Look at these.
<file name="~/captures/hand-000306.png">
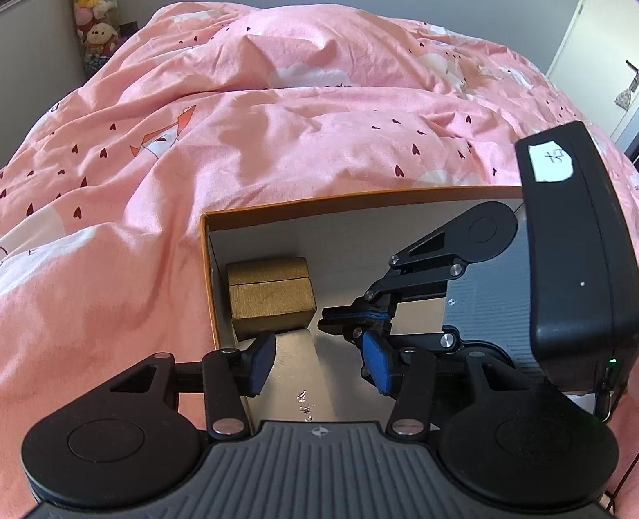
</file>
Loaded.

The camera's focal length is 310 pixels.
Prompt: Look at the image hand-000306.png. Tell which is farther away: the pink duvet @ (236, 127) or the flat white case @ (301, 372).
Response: pink duvet

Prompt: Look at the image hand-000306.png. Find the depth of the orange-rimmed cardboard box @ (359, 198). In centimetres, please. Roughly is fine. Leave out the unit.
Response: 19

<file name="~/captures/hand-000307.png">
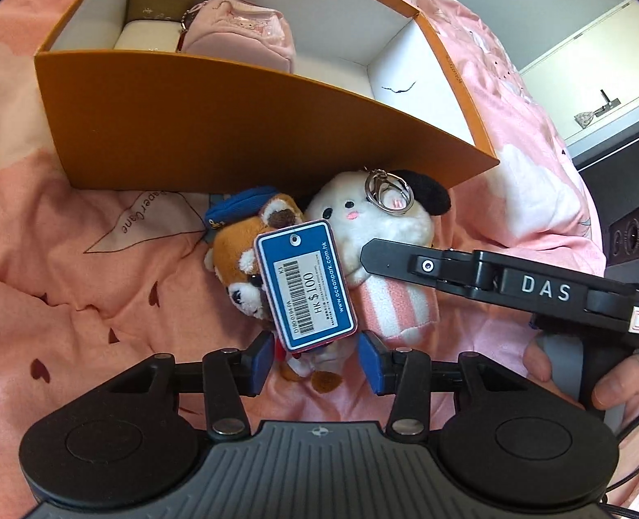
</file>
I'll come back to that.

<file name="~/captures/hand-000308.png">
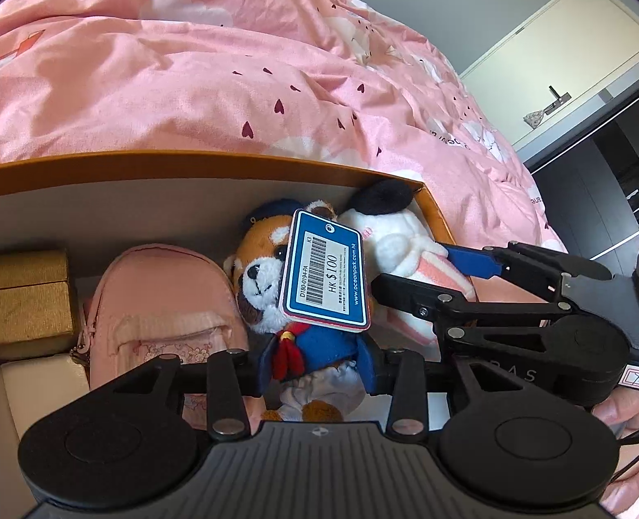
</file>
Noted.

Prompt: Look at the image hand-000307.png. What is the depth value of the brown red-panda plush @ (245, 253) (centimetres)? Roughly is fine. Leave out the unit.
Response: 16

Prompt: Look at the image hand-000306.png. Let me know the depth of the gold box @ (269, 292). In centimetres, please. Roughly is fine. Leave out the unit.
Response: 21

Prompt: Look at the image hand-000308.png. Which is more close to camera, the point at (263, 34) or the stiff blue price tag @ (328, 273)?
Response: stiff blue price tag @ (328, 273)

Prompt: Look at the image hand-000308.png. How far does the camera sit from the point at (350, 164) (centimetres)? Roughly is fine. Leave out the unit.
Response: 31

